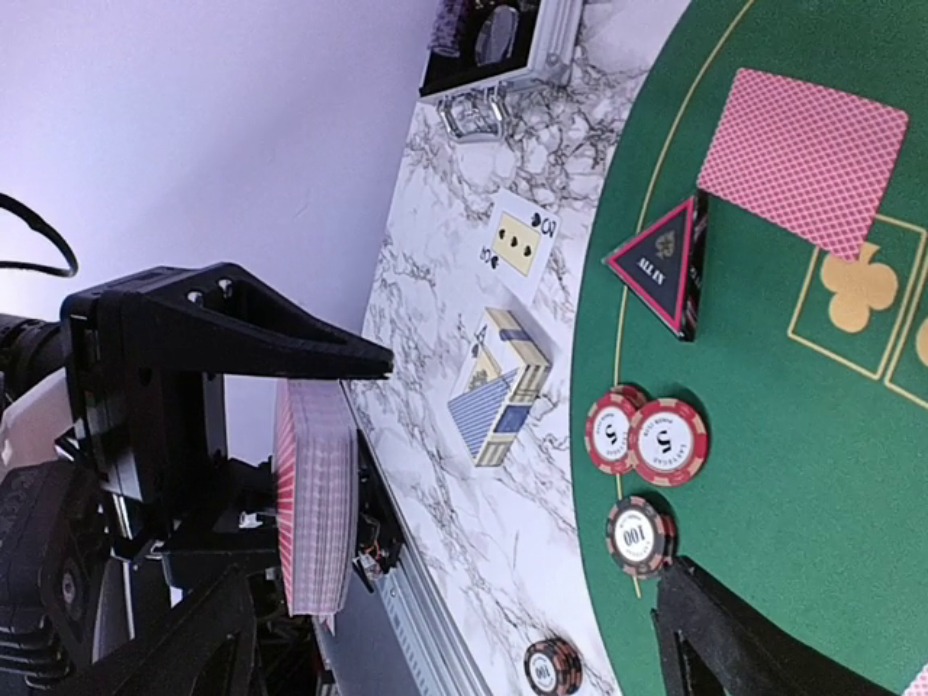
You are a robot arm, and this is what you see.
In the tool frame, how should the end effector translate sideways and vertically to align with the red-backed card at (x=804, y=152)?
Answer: right 14.1 cm and up 8.8 cm
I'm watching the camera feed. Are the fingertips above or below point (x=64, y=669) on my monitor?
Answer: above
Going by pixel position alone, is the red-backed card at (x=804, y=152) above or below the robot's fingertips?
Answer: above
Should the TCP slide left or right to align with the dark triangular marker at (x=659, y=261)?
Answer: right
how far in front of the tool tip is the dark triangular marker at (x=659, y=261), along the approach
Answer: about 15.0 cm
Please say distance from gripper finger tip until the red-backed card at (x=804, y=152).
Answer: about 20.0 cm
